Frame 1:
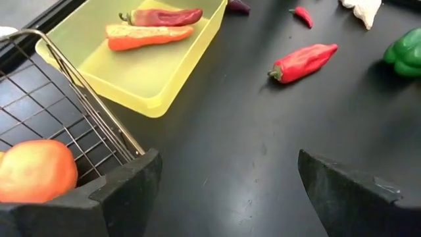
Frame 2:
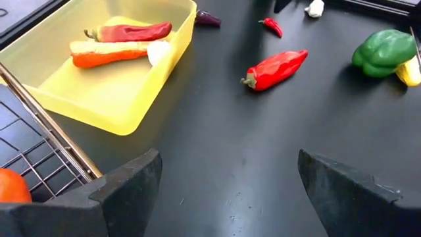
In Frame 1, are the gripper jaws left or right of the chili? Left.
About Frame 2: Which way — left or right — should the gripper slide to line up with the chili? Left.
